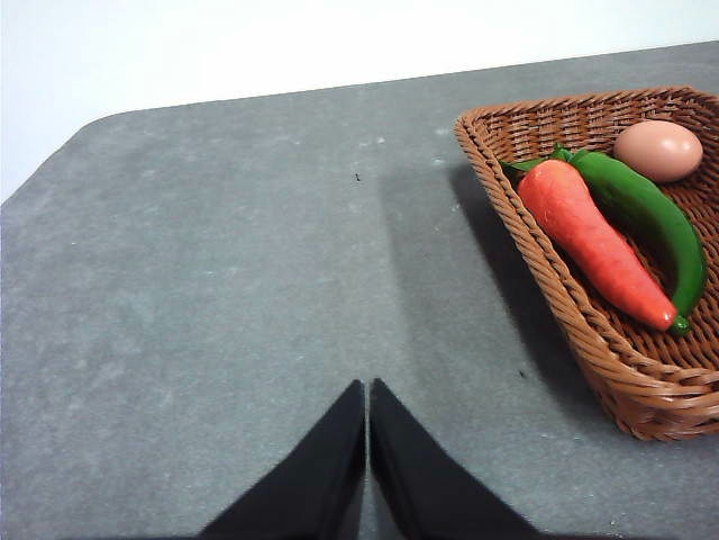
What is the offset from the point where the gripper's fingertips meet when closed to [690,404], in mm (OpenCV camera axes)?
(108, 15, 50)

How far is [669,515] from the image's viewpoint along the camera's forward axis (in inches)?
7.98

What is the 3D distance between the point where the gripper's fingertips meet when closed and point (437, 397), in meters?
0.15

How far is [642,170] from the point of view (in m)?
0.38

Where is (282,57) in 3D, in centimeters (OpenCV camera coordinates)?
(-11.3, -28.1, 67.6)

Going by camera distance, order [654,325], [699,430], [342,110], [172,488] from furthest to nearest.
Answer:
[342,110], [654,325], [172,488], [699,430]

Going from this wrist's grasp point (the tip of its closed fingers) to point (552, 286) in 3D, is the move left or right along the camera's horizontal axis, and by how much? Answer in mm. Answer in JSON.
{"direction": "right", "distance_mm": 81}

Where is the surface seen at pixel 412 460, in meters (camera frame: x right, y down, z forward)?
(0.007, 0.031, 0.084)

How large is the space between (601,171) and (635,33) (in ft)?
1.60

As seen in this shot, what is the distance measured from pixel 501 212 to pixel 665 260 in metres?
0.10

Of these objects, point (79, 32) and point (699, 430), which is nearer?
point (699, 430)

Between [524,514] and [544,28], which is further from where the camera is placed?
[544,28]

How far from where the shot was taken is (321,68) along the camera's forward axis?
2.261 ft

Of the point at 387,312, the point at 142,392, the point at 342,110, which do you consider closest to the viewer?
the point at 142,392

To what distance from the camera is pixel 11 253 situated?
1.384 ft

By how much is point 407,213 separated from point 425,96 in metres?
0.29

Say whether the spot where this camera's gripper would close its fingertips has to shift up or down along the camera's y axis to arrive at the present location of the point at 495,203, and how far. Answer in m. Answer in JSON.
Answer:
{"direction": "up", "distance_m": 0.069}

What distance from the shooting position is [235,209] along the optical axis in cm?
44.7

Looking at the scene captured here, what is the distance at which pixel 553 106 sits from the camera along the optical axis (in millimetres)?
410

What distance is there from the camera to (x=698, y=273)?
0.27 meters

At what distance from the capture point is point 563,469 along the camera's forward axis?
22.3 cm

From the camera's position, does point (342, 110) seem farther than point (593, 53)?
No

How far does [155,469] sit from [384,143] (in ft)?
1.28

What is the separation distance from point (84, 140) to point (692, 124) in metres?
0.65

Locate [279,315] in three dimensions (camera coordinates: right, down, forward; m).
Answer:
(-0.057, 0.029, 0.326)

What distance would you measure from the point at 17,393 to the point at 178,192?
0.24 m

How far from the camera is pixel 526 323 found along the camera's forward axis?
0.30 metres
